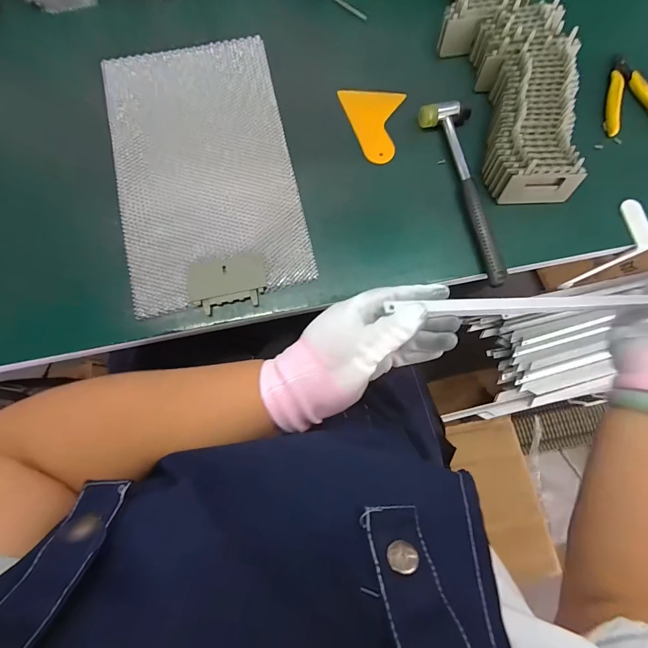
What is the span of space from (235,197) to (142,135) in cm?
14.0

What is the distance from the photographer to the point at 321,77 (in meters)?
0.440

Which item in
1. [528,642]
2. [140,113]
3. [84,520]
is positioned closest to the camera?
[528,642]

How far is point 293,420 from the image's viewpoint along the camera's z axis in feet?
0.821

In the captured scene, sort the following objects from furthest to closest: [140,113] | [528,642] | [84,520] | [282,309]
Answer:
[140,113] → [282,309] → [84,520] → [528,642]

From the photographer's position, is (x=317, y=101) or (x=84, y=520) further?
(x=317, y=101)

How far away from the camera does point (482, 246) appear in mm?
391

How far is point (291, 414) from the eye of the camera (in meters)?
0.247

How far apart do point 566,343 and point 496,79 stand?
1.186ft

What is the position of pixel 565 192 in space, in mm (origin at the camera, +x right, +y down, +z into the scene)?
(285, -155, 405)

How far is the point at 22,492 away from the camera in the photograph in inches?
8.59

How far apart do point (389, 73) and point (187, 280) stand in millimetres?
370

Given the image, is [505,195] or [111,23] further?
[111,23]

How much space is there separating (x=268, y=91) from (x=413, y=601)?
1.687 ft

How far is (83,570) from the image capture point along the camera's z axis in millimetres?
156

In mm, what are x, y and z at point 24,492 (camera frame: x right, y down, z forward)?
(-191, 107, 219)

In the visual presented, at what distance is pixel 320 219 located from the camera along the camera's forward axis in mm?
404

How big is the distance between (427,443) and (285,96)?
0.462 meters

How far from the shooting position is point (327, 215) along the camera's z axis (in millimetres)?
407

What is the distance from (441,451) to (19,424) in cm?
40.3

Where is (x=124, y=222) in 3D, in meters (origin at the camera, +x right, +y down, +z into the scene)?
(-0.225, -0.114, 0.388)

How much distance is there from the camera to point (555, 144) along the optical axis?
1.247 feet
